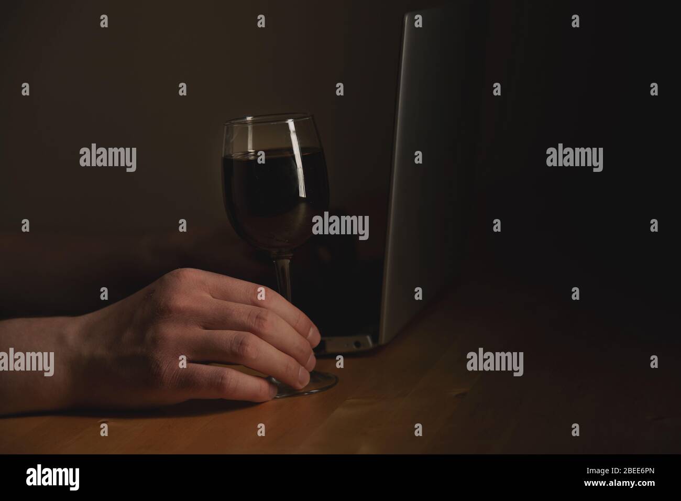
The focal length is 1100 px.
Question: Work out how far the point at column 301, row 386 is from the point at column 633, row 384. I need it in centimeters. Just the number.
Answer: 20.9

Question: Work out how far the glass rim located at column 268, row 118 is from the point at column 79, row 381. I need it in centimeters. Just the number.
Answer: 20.7

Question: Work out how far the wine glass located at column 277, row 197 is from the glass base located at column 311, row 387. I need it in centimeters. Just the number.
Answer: 12.7

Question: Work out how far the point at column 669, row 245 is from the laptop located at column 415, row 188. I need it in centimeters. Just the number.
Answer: 32.4

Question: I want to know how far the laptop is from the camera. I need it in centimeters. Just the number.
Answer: 79.6

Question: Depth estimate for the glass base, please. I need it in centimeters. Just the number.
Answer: 72.2

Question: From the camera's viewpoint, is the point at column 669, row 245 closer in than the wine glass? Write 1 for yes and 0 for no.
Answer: 0

